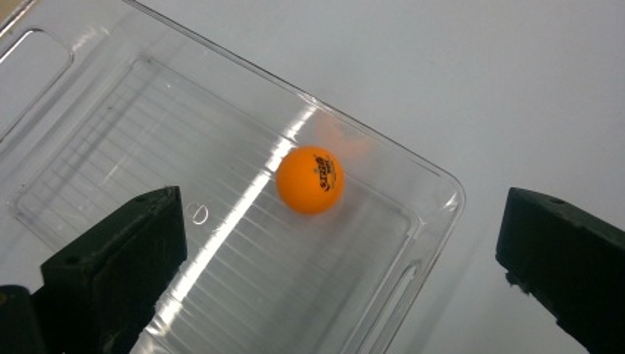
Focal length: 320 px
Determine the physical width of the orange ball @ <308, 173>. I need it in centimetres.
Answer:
4 centimetres
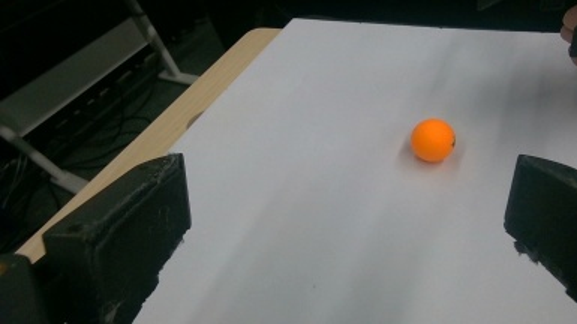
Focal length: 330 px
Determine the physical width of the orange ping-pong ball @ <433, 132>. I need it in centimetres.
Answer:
4 centimetres
